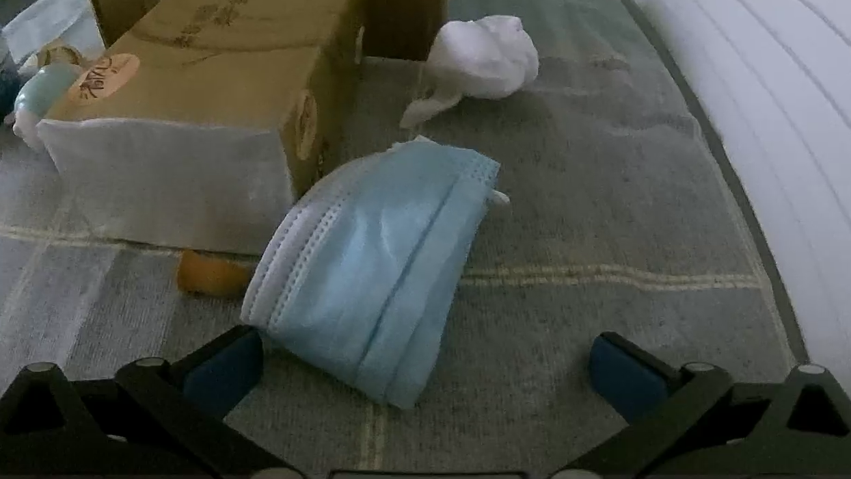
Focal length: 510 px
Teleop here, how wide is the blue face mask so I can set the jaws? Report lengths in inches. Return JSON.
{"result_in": 2.1}
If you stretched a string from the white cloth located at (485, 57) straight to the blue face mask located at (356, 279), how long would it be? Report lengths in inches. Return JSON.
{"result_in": 4.5}
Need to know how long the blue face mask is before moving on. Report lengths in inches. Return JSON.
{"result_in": 3.0}
